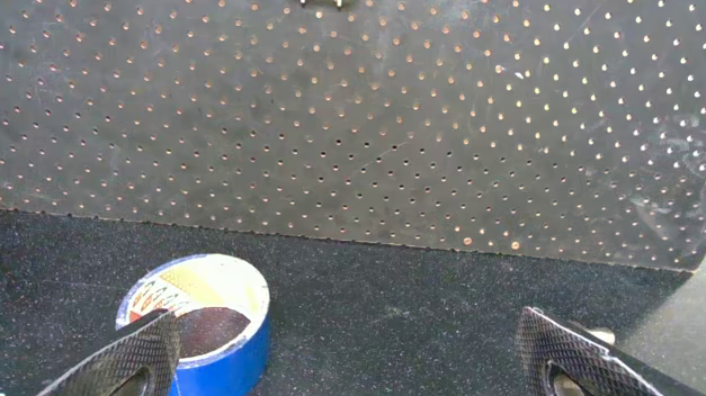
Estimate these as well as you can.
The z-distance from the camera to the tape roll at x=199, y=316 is 27.8 cm.
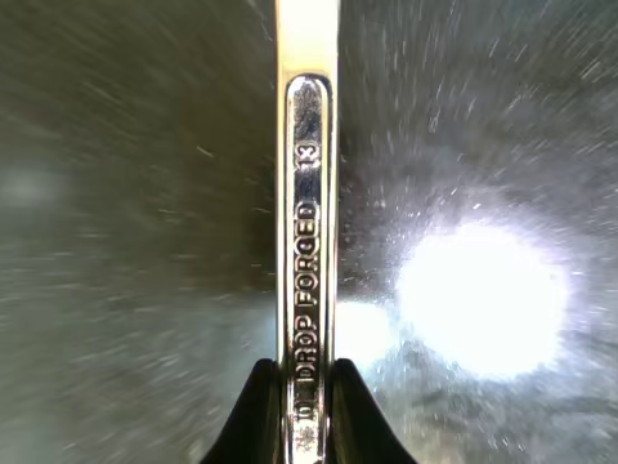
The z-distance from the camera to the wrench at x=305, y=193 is 7.3 cm.
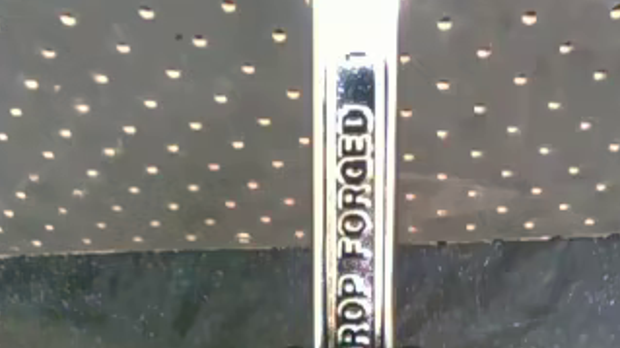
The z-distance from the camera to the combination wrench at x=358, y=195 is 7.7 cm.
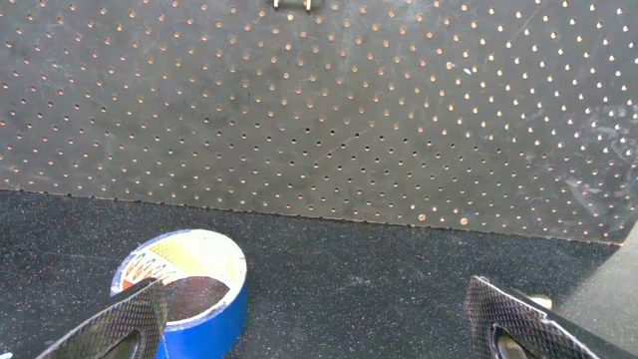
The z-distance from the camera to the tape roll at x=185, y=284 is 28.1 cm.
